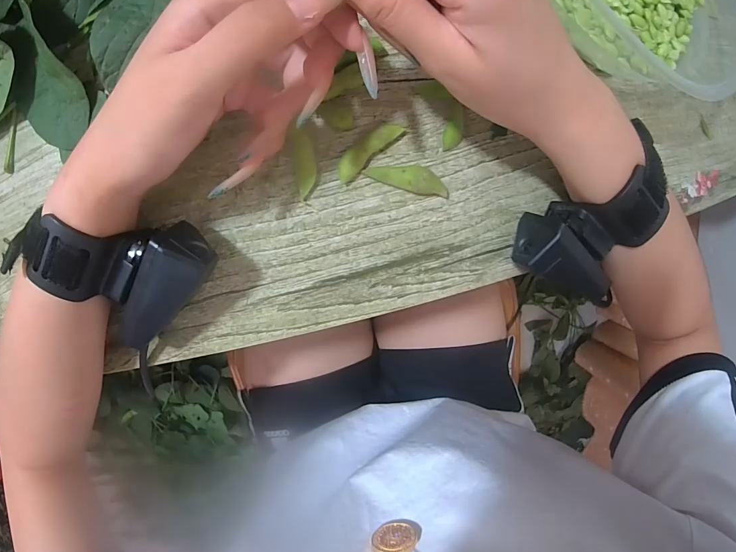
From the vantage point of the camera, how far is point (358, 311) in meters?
0.23

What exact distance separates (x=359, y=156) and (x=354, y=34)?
0.249ft

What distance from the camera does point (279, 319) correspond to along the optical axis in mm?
231

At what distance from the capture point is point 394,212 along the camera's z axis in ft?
0.74

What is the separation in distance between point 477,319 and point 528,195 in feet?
0.99

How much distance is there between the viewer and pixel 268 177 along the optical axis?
213mm

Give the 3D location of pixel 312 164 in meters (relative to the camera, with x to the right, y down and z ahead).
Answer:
(-0.029, -0.058, 0.208)

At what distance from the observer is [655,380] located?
23.2cm

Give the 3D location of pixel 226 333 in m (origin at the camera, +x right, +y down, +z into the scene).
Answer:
(-0.081, 0.034, 0.228)

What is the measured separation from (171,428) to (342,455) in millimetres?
699

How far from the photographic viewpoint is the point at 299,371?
17.40 inches

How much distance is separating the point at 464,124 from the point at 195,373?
2.530 ft

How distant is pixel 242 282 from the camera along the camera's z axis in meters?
0.22

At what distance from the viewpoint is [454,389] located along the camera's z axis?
1.760ft

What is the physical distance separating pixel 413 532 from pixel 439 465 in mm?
56

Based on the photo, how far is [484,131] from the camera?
0.726ft

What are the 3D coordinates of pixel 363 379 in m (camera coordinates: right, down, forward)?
(-0.004, 0.125, 0.491)
